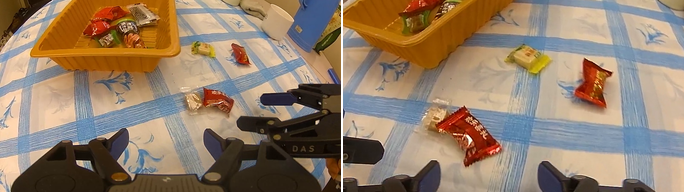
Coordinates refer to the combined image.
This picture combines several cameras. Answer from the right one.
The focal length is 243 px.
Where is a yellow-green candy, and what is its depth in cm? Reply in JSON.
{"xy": [528, 55], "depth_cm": 25.4}
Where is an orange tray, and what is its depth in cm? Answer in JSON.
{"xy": [437, 44], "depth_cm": 24.5}
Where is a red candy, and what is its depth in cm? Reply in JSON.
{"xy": [593, 82], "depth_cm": 21.3}
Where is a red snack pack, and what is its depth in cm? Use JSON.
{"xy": [469, 134], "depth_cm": 20.1}
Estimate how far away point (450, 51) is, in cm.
28.4
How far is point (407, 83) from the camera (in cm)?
27.0
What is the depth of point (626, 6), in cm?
32.1
